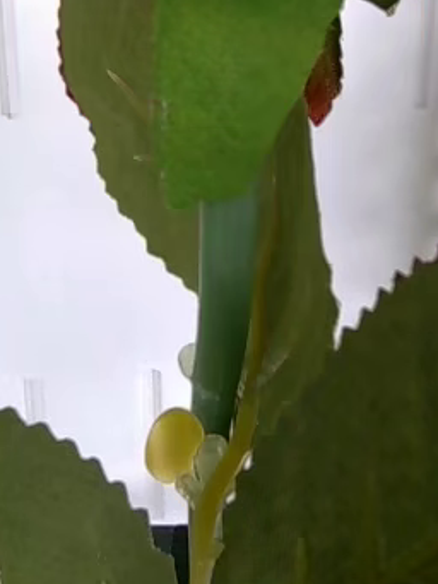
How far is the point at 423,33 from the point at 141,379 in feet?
0.57

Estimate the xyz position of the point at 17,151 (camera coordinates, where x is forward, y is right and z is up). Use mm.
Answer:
(234, -71, 50)

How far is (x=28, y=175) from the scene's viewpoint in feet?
0.78

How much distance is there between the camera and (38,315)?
0.850 feet

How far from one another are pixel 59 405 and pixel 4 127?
11.2 cm

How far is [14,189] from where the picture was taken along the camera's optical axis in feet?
0.78

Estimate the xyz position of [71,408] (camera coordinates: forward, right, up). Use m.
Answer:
(0.276, -0.059, -0.046)

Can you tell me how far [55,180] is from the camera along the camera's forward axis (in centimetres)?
24.0

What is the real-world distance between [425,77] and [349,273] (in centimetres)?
8.3

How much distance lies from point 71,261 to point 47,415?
0.220 ft

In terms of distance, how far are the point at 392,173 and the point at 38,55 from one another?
0.470 ft

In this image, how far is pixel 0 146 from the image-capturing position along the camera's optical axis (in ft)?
0.76

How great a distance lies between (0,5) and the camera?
0.703 feet

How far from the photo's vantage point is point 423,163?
0.27m

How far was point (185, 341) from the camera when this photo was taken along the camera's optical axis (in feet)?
0.90

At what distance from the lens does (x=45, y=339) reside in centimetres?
26.3

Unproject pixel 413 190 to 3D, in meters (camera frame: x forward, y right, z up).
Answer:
(0.273, 0.079, 0.041)

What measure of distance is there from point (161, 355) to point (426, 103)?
145mm
